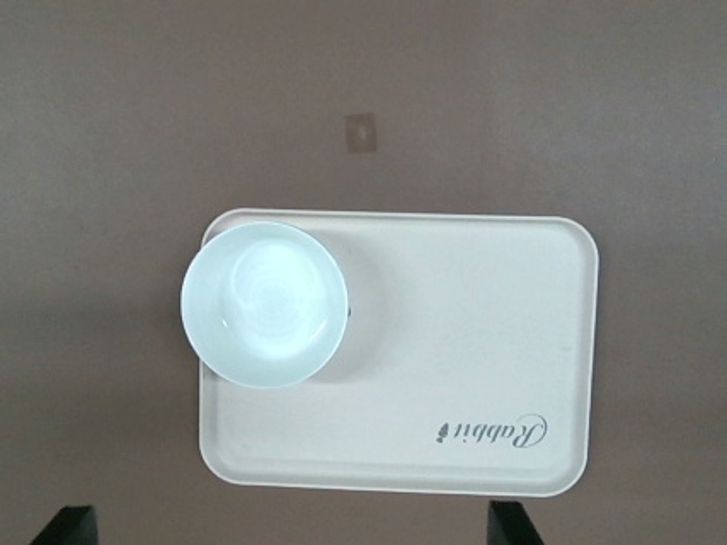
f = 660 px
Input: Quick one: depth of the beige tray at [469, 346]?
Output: 52.2 cm.
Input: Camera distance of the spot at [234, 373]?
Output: 48.4 cm.
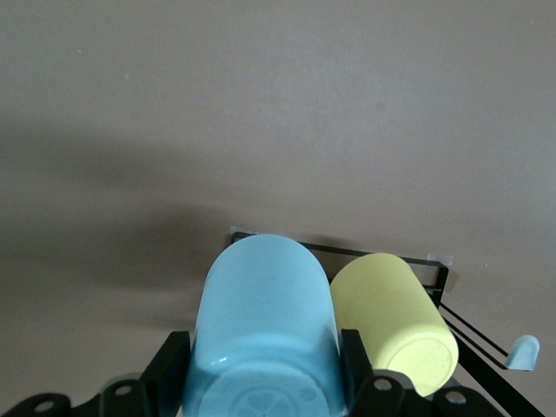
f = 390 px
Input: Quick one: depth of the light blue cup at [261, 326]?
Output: 13.2 cm.
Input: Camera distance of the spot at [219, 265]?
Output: 19.0 cm.
